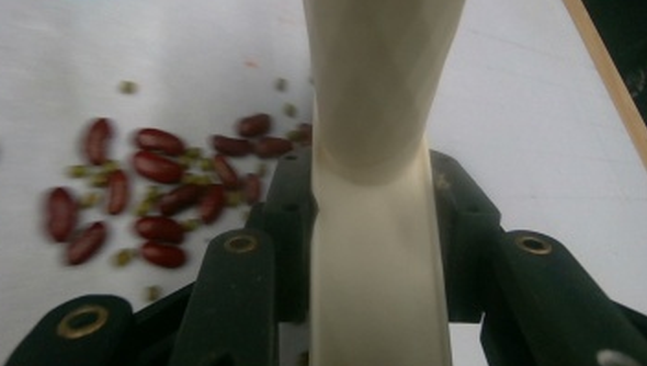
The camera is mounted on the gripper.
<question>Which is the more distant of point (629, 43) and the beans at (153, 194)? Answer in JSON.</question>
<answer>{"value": "point (629, 43)"}</answer>
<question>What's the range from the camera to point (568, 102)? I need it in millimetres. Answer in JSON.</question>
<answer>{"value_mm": 288}</answer>
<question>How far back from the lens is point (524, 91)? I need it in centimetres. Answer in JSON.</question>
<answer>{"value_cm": 26.6}</answer>
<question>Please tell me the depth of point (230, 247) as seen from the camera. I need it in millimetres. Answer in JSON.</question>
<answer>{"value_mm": 73}</answer>
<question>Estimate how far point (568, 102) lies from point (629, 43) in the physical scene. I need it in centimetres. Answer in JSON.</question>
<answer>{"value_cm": 134.3}</answer>
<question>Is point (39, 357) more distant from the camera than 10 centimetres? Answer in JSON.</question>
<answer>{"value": false}</answer>
